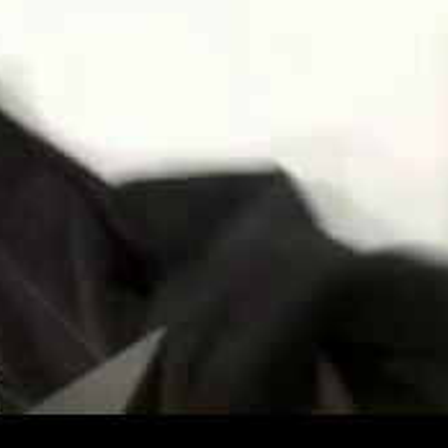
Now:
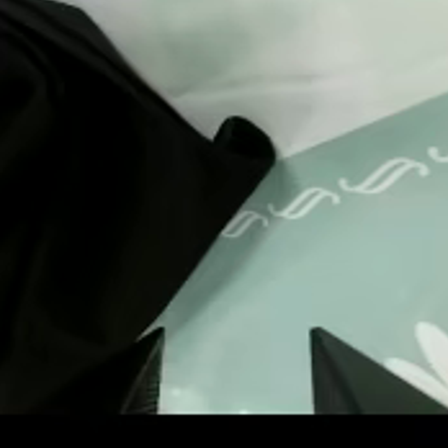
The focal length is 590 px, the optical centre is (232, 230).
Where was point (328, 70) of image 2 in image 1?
out of view
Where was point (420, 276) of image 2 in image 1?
out of view
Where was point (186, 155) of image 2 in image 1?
out of view
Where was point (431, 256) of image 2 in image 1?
out of view
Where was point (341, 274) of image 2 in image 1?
out of view
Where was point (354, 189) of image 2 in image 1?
out of view
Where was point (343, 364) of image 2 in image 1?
on the gripper
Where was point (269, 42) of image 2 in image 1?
out of view
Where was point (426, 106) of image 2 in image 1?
out of view
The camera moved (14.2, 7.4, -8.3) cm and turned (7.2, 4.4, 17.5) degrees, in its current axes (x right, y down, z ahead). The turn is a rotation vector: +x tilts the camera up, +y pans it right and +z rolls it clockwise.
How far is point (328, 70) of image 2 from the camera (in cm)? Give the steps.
Match in image 1: out of view, so can't triangulate
Estimated depth ≈ 21.5 cm
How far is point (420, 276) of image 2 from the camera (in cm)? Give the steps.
Match in image 1: out of view, so can't triangulate
Estimated depth ≈ 22.0 cm
